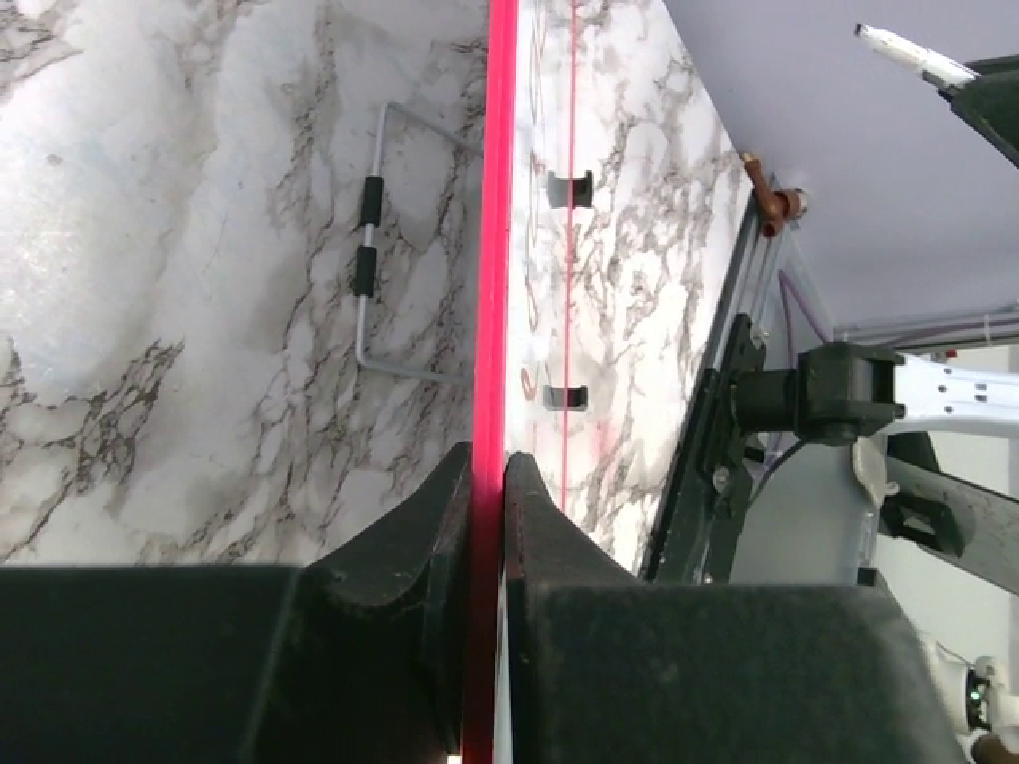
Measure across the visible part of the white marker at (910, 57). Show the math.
True span ≈ 5.0 cm
Opposite edges: (855, 31), (965, 83)
Span in the image = √((965 - 855)² + (83 - 31)²) = 122 px
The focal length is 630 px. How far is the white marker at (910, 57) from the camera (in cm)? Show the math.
Depth = focal length × true span / span in the image = 630 × 5.0 / 122 = 25.8 cm
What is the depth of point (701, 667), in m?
0.038
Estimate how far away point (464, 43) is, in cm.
40.0
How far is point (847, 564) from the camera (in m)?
0.894
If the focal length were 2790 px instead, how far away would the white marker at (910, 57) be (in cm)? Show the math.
Depth = focal length × true span / span in the image = 2790 × 5.0 / 122 = 114.3 cm
